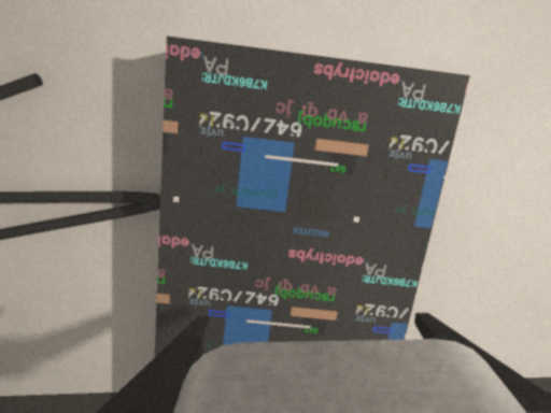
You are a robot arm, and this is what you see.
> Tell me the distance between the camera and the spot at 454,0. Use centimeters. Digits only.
17.9
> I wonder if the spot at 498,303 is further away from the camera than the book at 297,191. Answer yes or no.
yes
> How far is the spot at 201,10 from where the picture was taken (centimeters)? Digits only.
17.9
